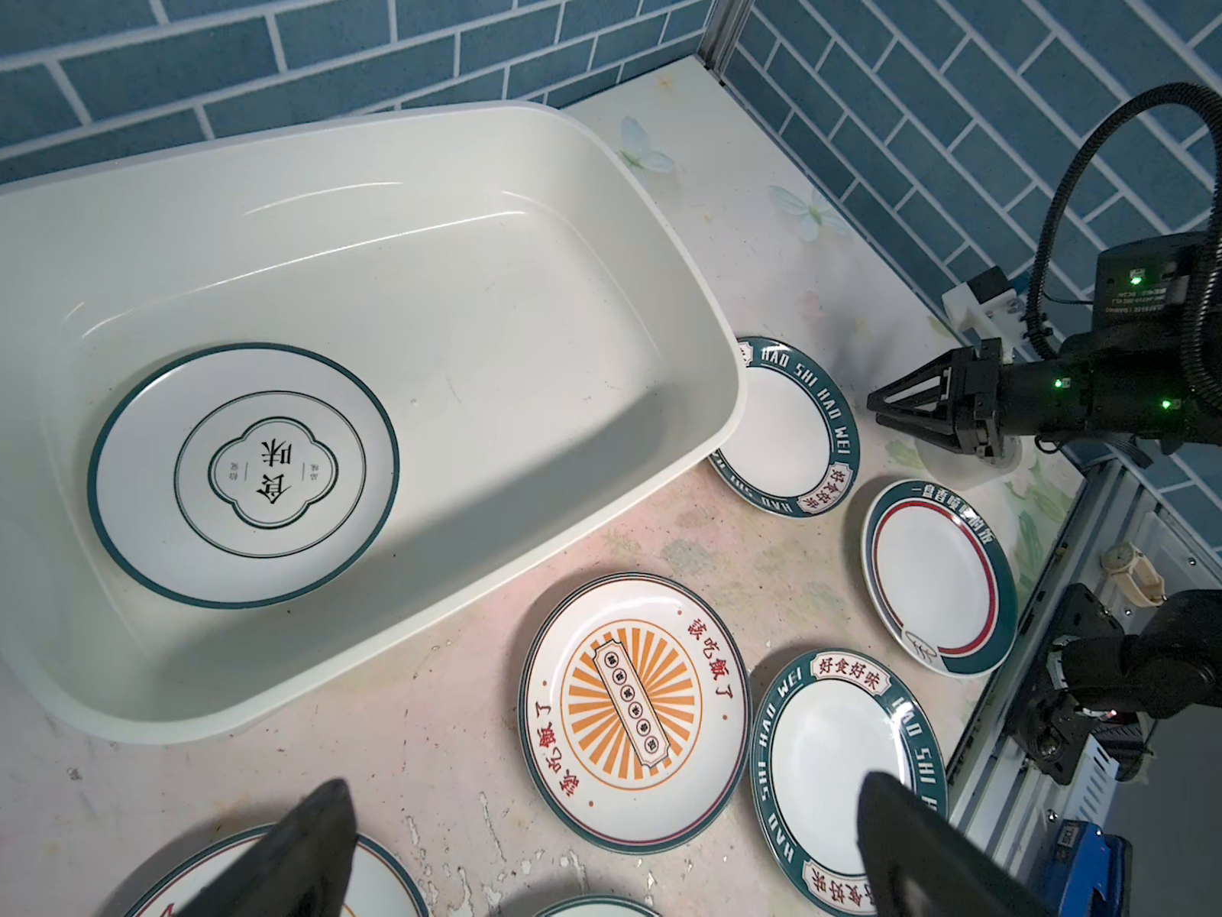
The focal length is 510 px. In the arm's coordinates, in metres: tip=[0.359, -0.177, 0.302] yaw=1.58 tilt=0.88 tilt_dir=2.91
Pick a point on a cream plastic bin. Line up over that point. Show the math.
Cream plastic bin: at (494, 318)
Spot straight below the gripper: (482, 743)
Offset right in the picture: about -0.015 m (measured in the arm's xy plane; from this camera angle, the point appears right of the landing spot)
Offset up in the picture: about 0.317 m
Picture right, in the arm's axes = (cos(yaw), sin(yaw)) = (cos(1.58), sin(1.58)) = (-0.009, 1.000)
Picture up, in the arm's axes = (-sin(yaw), cos(yaw)) = (-1.000, -0.009)
Move = offset right * picture right + offset up * picture up = -0.015 * (-0.009, 1.000) + 0.317 * (-1.000, -0.009) = (-0.317, -0.018) m
Target = tip + move = (0.359, -0.177) + (-0.317, -0.018) = (0.042, -0.195) m
Distance to move = sqrt((-0.317)^2 + (-0.018)^2) = 0.318 m
Lined up to begin with (within 0.02 m)? 0.318 >= 0.02, so no
